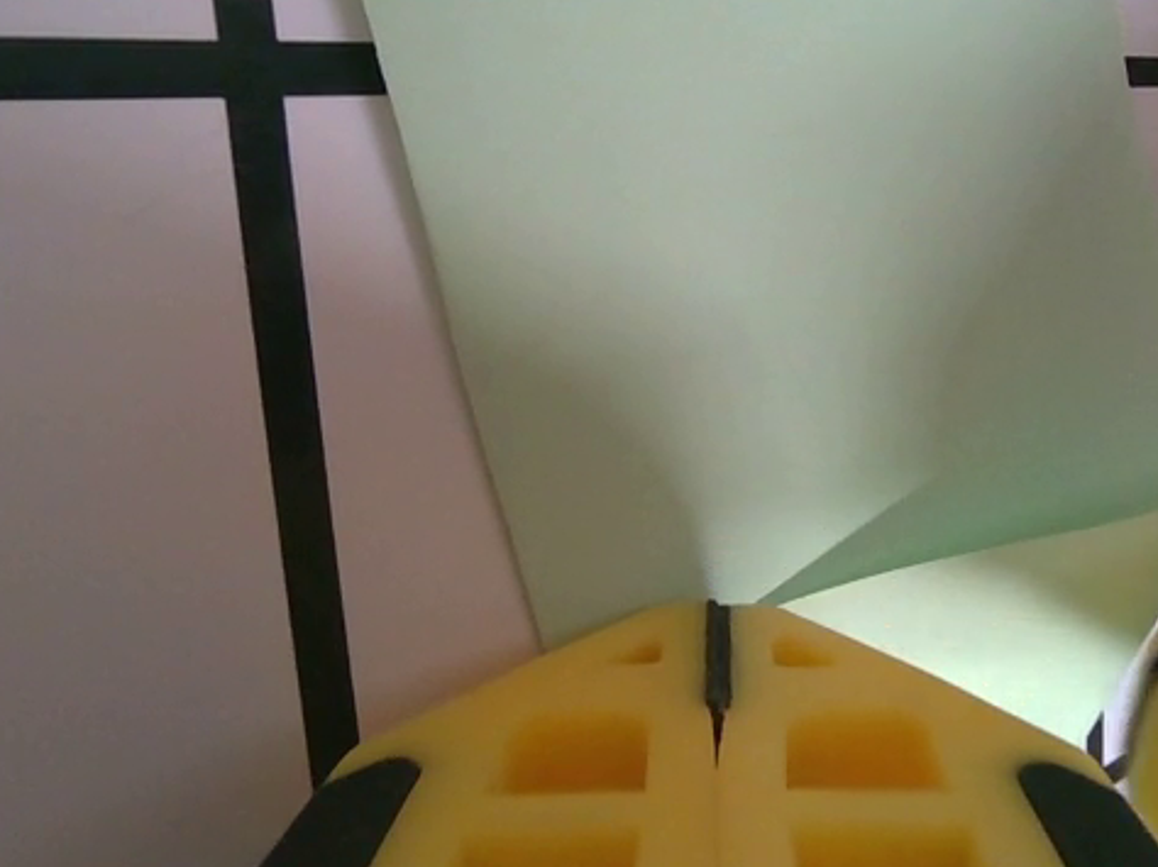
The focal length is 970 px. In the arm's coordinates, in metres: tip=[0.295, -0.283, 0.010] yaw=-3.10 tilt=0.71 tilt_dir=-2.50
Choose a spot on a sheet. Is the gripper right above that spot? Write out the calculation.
Sheet: pixel (758, 150)
Going straight down, the gripper lands at: (702, 643)
Offset right in the image: about 0.006 m
Offset up in the image: about 0.049 m
Image right, in the arm's axes = (cos(yaw), sin(yaw)) = (cos(-3.10), sin(-3.10)) = (-0.999, -0.042)
Image up, in the arm's axes = (-sin(yaw), cos(yaw)) = (0.042, -0.999)
Move = offset right * image right + offset up * image up = 0.006 * (-0.999, -0.042) + 0.049 * (0.042, -0.999) = (-0.004, -0.049) m
New position = tip + move = (0.295, -0.283) + (-0.004, -0.049) = (0.291, -0.332) m
Distance to move = sqrt((-0.004)^2 + (-0.049)^2) = 0.049 m
Lined up (within 0.02 m)? 0.049 >= 0.02, so no
